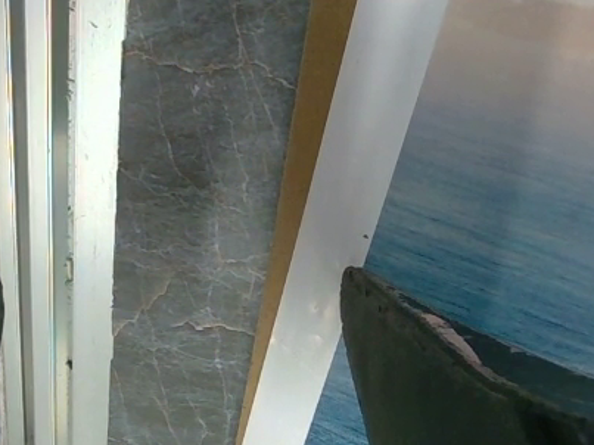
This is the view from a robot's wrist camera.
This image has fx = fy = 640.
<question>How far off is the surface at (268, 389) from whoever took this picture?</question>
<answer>18 cm</answer>
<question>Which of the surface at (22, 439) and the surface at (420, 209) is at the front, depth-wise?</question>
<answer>the surface at (420, 209)</answer>
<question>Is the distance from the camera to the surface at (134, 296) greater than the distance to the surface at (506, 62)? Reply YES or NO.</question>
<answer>YES</answer>
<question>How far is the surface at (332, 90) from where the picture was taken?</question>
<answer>14 cm</answer>
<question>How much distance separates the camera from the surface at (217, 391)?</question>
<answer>18 cm</answer>
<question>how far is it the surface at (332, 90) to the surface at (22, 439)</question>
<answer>23 cm</answer>
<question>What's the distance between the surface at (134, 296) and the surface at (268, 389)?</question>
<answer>5 cm</answer>
